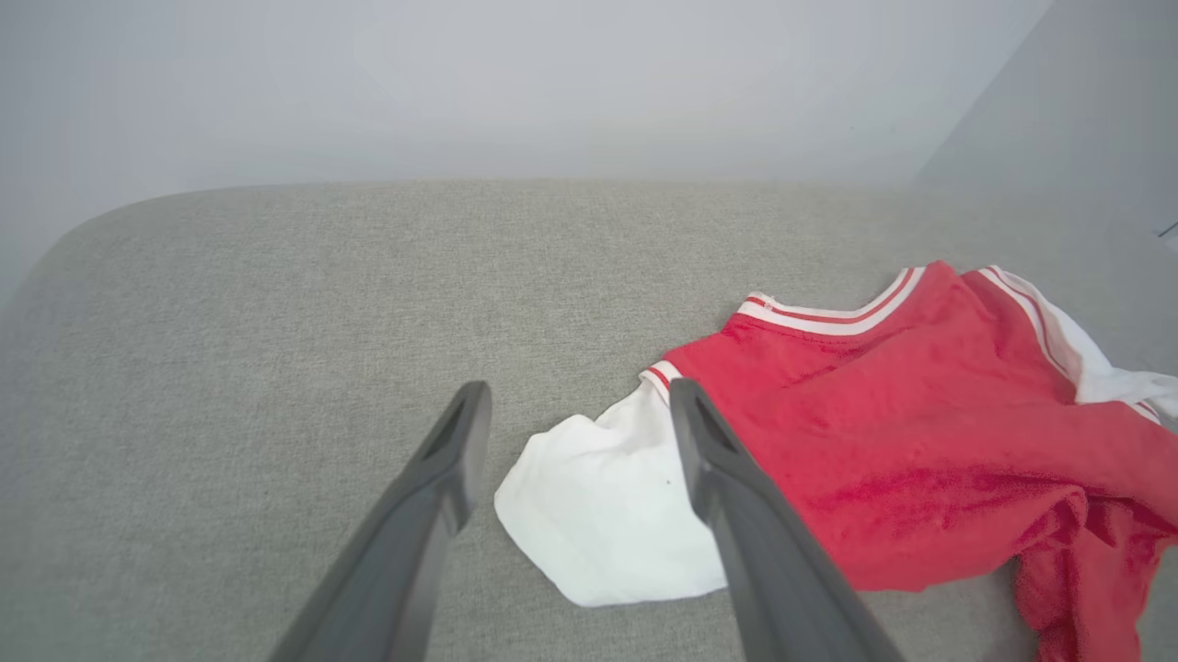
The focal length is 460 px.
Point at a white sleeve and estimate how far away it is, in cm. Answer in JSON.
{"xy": [594, 513], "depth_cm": 19.8}
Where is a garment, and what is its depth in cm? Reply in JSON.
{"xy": [963, 449], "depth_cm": 20.0}
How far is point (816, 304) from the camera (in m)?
0.31
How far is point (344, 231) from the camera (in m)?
0.32
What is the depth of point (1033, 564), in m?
0.21
